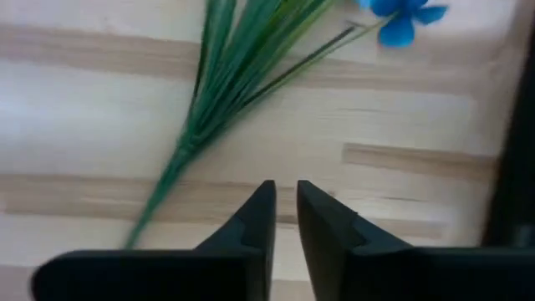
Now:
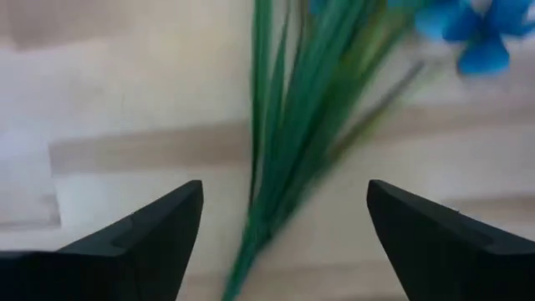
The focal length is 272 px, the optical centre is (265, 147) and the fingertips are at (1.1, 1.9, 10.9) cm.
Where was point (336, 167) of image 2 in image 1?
[265, 103]
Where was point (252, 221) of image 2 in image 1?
[187, 133]
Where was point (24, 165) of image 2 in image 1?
out of view
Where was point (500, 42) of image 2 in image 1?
[410, 22]
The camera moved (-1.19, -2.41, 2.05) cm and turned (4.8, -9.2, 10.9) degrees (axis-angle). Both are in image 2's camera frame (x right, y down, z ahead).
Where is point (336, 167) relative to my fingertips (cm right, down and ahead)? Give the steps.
Same point in image 1: (265, 103)
Lens distortion: small
Without the rotation = (265, 103) rotated by (-4.8, 9.2, -10.9) degrees = (302, 122)
Disparity in y = 122 - 167 = -45 px
Pixels from centre = 122 - 147 = -25 px
Depth = (focal length * move down - pixels from centre * move ahead) / disparity = (272 * (-2.41) - (-25) * 2.05) / (-45) = (-655.52 - (-51.25)) / (-45) = -604.27 / (-45) = 13.4 cm
Right of the camera = (x - centre x) * depth / focal length = (336 - 265) * 13.4 / 272 = 3.5 cm
Down from the camera = (y - centre y) * depth / focal length = (167 - 147) * 13.4 / 272 = 1.0 cm
From the fingertips = (right, down, depth) - fingertips = (3.5, 1.0, 13.4) - (1.1, 1.9, 10.9) = (2.4, -0.9, 2.5) cm
Between the fingers? no
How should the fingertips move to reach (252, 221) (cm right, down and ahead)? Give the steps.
Same point in image 1: (187, 133)
Lens distortion: small
Without the rotation = (187, 133) rotated by (-4.8, 9.2, -10.9) degrees = (233, 166)
Disparity in y = 166 - 221 = -55 px
Pixels from centre = 166 - 147 = 19 px
Depth = (focal length * move down - pixels from centre * move ahead) / disparity = (272 * (-2.41) - 19 * 2.05) / (-55) = (-655.52 - 38.95) / (-55) = -694.47 / (-55) = 12.6 cm
Right of the camera = (x - centre x) * depth / focal length = (252 - 265) * 12.6 / 272 = -0.6 cm
Down from the camera = (y - centre y) * depth / focal length = (221 - 147) * 12.6 / 272 = 3.4 cm
From the fingertips = (right, down, depth) - fingertips = (-0.6, 3.4, 12.6) - (1.1, 1.9, 10.9) = (-1.7, 1.5, 1.7) cm
Between the fingers? no
